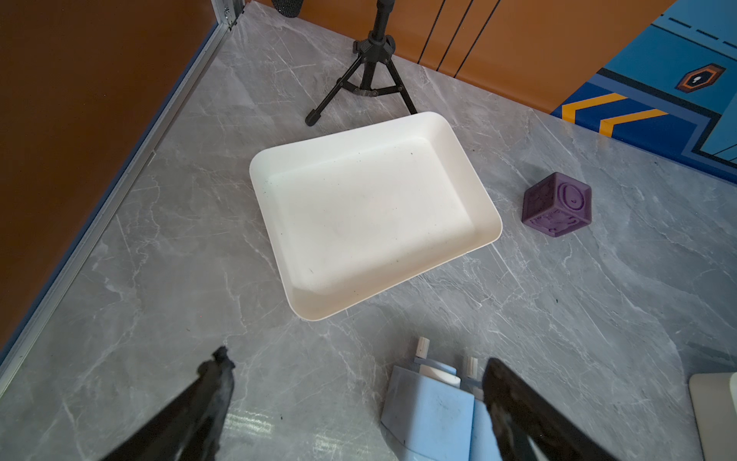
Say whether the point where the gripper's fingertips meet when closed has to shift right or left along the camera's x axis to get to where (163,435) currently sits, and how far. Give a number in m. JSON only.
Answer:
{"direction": "left", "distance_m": 0.046}

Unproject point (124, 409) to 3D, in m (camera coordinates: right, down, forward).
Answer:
(-0.209, 0.151, 0.228)

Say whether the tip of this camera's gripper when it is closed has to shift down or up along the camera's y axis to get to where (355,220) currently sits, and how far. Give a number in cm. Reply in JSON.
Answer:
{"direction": "up", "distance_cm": 5.8}

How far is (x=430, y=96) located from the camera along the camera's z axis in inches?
16.79

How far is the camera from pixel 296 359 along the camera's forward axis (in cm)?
26.5

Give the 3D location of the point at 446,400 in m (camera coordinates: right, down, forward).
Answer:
(0.069, 0.130, 0.207)

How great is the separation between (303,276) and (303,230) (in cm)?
5.1

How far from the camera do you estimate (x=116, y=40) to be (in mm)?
297

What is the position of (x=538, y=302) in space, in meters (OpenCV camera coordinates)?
(0.234, 0.093, 0.339)

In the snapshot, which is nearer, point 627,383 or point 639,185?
point 627,383

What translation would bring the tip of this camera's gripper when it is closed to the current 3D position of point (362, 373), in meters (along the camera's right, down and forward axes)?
(0.001, 0.095, 0.177)

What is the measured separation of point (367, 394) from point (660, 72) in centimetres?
62.1

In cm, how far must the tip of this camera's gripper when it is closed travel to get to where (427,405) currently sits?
14.5

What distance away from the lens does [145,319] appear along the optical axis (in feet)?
0.827

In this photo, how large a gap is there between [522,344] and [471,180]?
0.201m

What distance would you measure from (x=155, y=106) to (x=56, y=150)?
13.5 centimetres

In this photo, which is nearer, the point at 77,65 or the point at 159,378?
the point at 159,378

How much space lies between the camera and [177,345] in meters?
0.250

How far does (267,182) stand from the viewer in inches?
12.60

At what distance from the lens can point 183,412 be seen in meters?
0.067

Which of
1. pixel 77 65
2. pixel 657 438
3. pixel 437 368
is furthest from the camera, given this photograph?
pixel 657 438

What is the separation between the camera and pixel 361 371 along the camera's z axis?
10.75 inches

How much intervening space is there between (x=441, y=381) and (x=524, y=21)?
0.482 meters

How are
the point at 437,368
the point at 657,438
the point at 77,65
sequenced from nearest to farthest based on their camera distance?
the point at 437,368
the point at 77,65
the point at 657,438

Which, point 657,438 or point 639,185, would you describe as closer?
point 657,438

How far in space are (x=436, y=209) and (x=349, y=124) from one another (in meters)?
0.170

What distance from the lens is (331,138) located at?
1.037 feet
